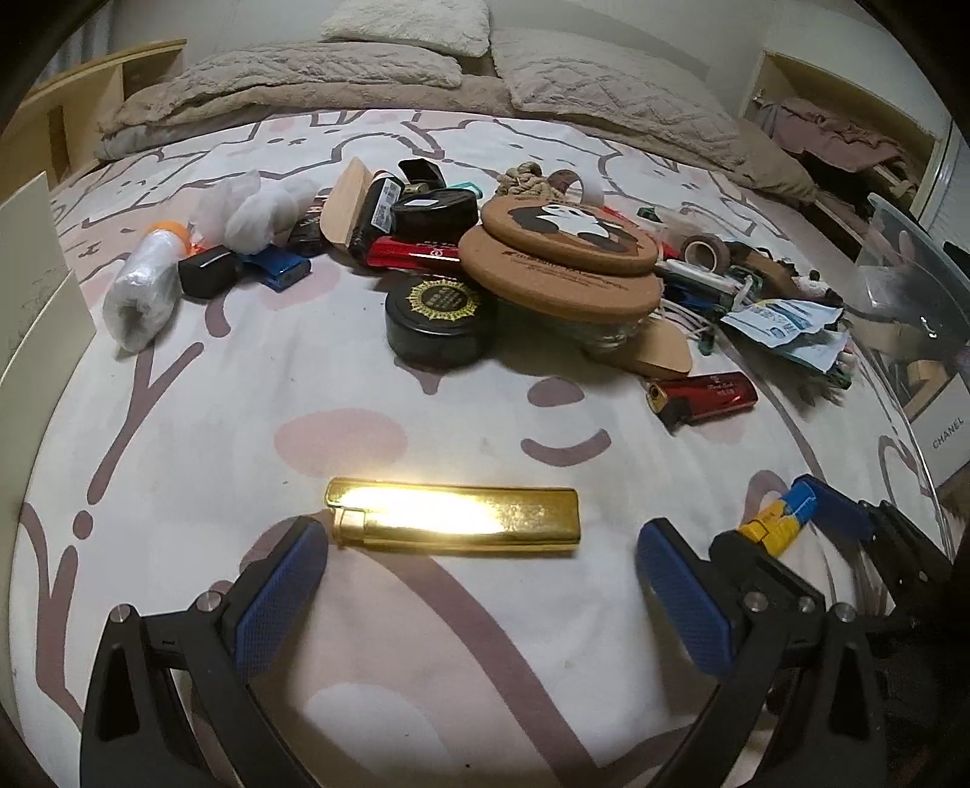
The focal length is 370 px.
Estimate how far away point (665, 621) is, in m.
0.098
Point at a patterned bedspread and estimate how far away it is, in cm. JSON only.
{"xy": [422, 671], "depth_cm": 8.2}
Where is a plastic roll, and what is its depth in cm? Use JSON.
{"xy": [709, 253], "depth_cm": 24.1}
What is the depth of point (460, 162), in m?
0.323
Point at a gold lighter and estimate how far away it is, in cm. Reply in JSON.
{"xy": [439, 518], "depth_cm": 10.6}
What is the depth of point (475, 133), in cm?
41.0
